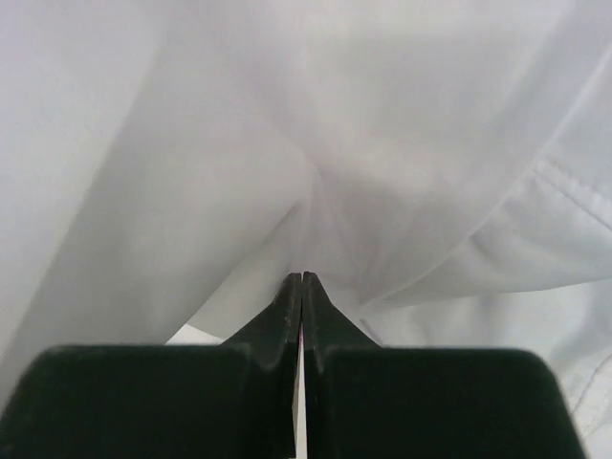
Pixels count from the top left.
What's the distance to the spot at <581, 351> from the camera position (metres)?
About 0.142 meters
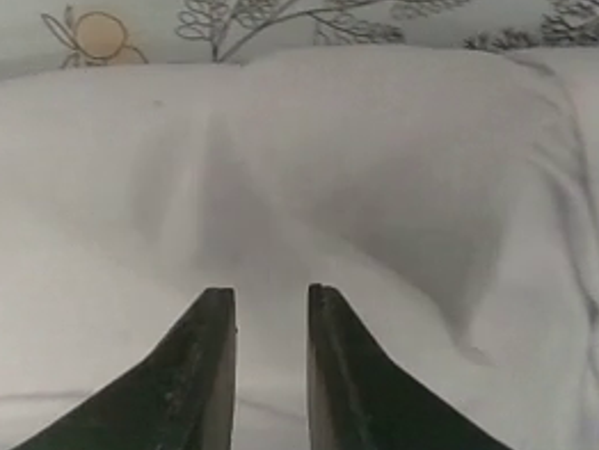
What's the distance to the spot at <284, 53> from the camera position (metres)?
About 0.169 meters
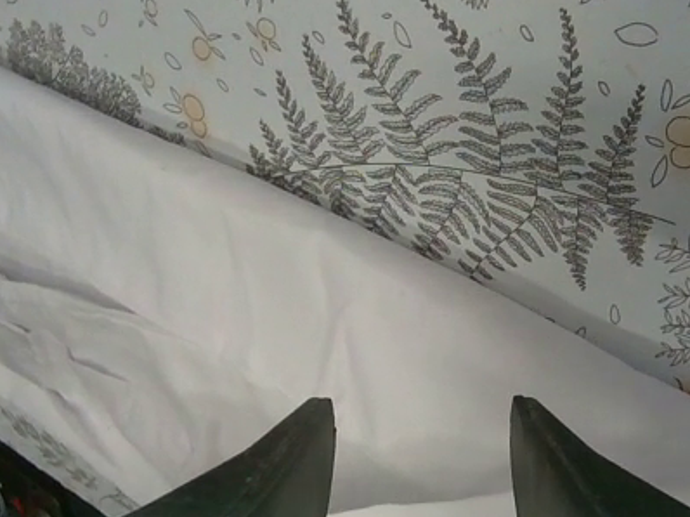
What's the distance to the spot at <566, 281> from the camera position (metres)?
About 0.203 meters
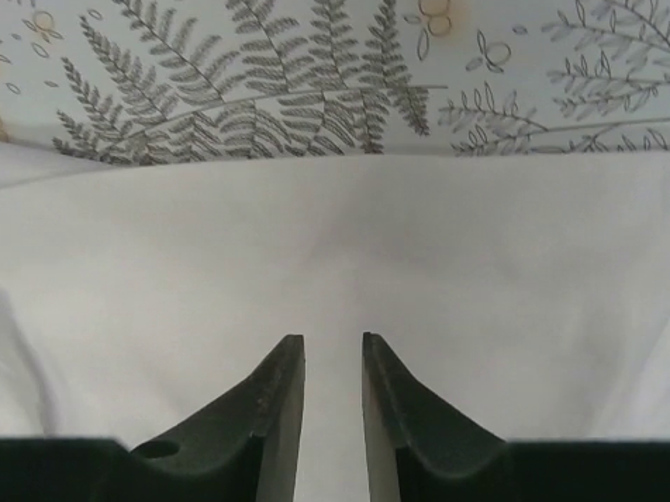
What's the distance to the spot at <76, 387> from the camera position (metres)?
About 0.270 meters
